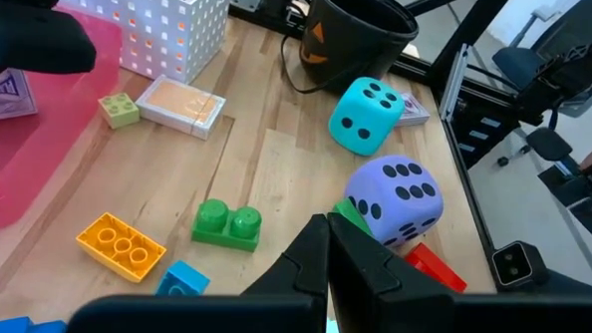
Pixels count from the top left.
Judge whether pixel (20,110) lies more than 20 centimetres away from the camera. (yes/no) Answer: Yes
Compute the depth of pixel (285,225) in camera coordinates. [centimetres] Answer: About 35.5 centimetres
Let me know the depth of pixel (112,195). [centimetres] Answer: About 31.5 centimetres
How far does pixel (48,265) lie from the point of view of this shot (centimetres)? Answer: About 26.0 centimetres
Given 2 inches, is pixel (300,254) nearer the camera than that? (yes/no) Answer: No
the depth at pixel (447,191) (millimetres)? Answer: About 480 millimetres
